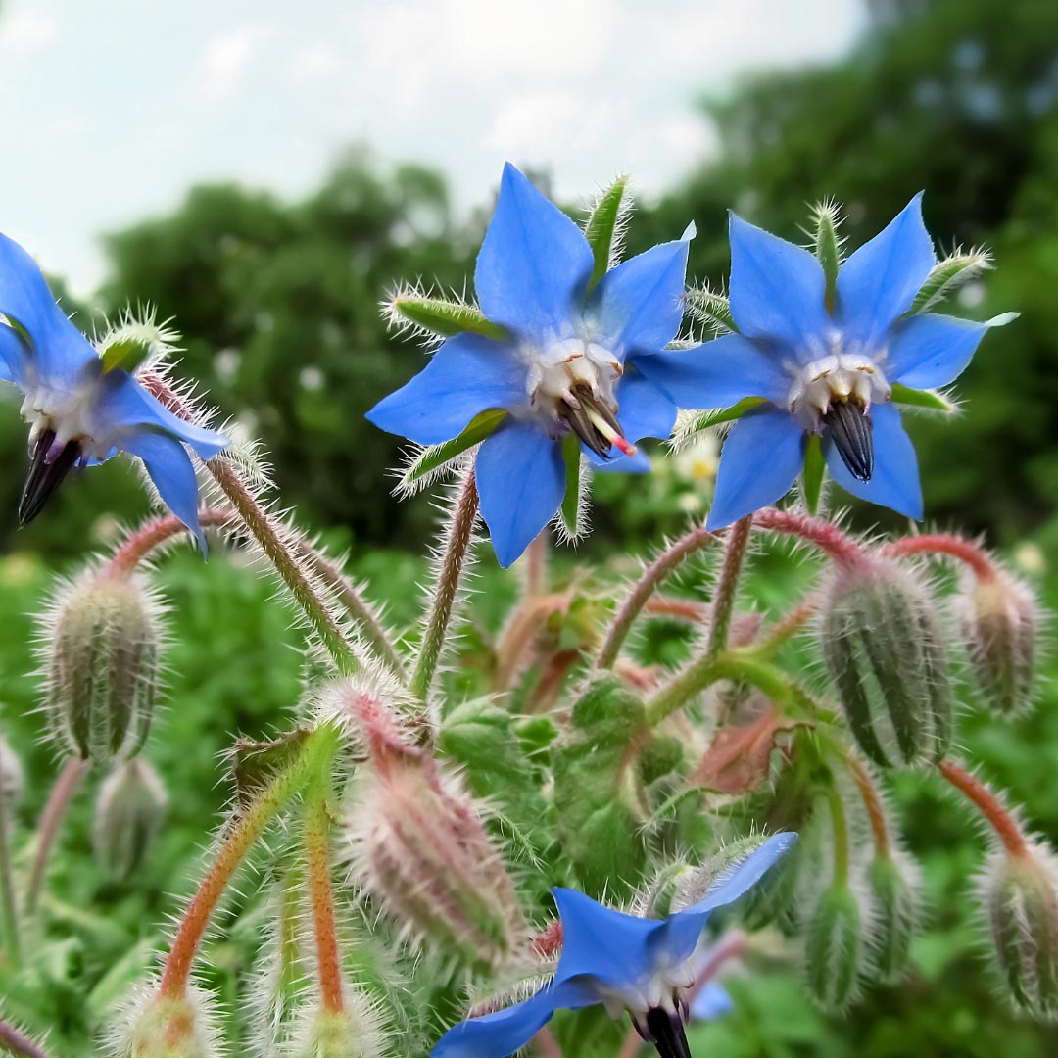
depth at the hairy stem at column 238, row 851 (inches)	3.8
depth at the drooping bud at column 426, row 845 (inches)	3.4
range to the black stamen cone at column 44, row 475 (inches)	3.8
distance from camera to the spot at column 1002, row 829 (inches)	4.9
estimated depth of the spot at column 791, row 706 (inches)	4.7
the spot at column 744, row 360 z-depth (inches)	3.9
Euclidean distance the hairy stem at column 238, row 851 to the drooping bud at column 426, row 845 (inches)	0.6
